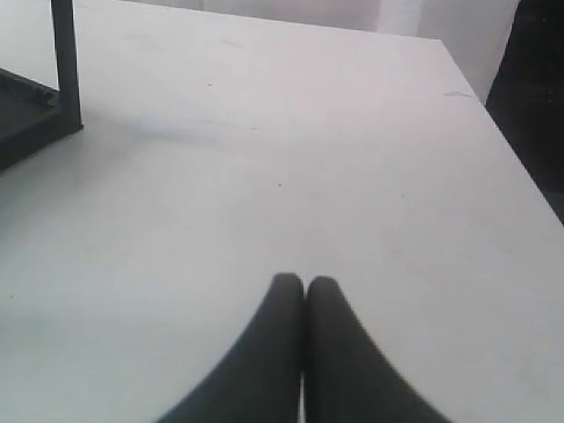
From where the picture was taken, the surface at (183, 26) is about 0.71 m away.
Measured point to point, the surface at (440, 394) and the surface at (240, 186) are 0.22 m apart.
The distance separating the surface at (340, 92) and the surface at (209, 402) is roughly 0.56 m.
The surface at (440, 394) appears at a camera distance of 0.32 m.
Of the surface at (240, 186) and the surface at (340, 92), the more remote from the camera is the surface at (340, 92).
Comparing the surface at (177, 74) and the surface at (559, 143), the smaller distance from the camera belongs to the surface at (177, 74).
The distance separating the surface at (559, 143) and the surface at (183, 26) is roughly 1.33 m.
The z-distance from the camera to the surface at (209, 402) is 0.07 m.
